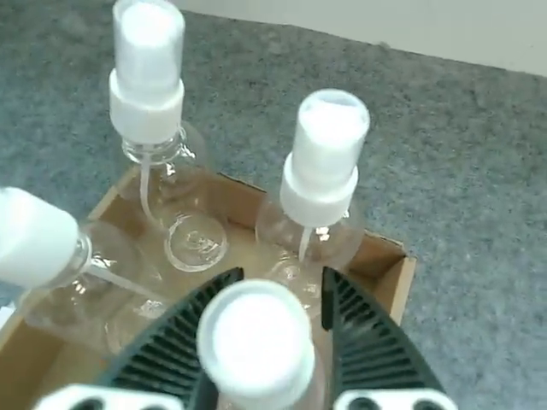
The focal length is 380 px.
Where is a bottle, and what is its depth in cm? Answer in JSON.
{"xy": [96, 295], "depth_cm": 12.3}
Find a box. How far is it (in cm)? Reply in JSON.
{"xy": [38, 363], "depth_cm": 18.0}
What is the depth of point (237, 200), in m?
0.213
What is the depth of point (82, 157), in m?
0.254
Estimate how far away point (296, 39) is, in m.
0.318
